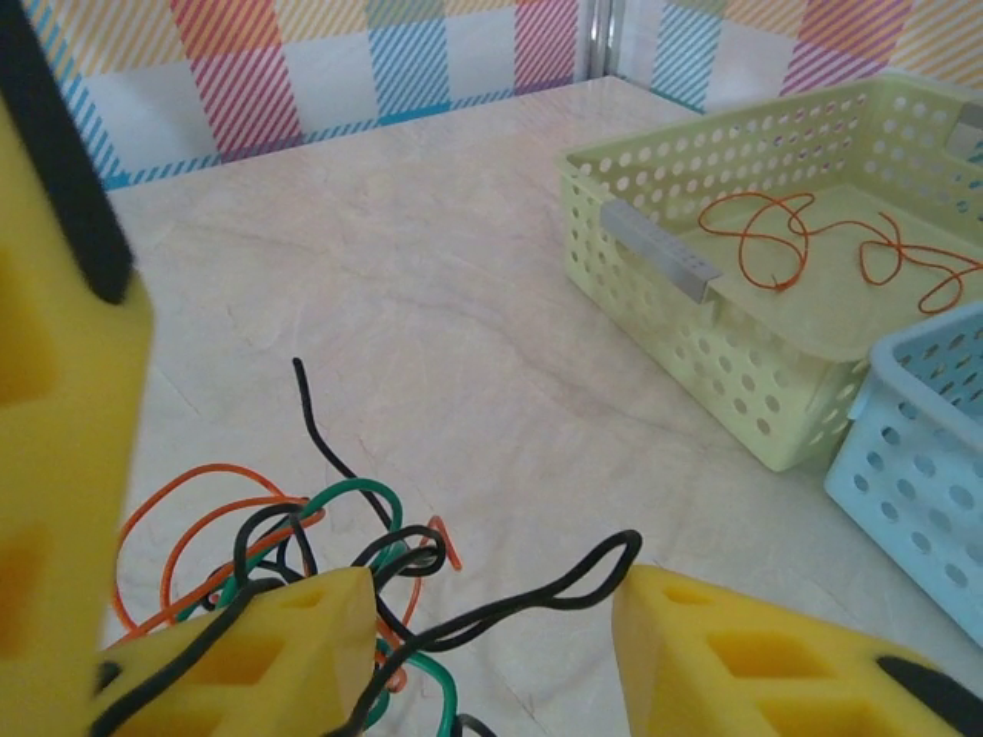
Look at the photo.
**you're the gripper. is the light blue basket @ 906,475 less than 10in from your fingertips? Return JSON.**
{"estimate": true}

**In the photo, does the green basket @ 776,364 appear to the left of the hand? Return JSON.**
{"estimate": false}

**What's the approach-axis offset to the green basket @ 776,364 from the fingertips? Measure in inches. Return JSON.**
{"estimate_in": 6.2}

